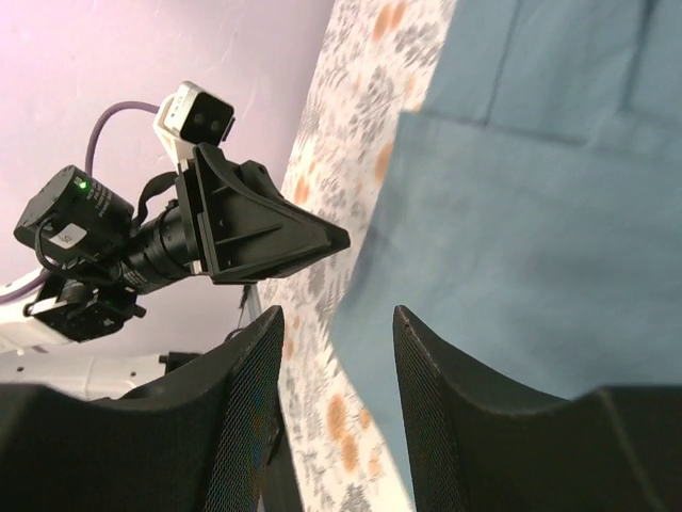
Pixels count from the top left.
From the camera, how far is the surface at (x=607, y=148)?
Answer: 18.0 cm
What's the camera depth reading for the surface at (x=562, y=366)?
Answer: 17.3 cm
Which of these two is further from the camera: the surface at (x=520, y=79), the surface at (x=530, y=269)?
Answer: The surface at (x=520, y=79)
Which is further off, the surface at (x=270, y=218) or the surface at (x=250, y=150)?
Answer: The surface at (x=250, y=150)
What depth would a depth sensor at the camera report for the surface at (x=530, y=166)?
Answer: 21.8 cm
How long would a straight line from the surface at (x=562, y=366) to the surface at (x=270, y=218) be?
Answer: 19.4 cm
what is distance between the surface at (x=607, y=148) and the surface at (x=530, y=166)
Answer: 4.1 cm
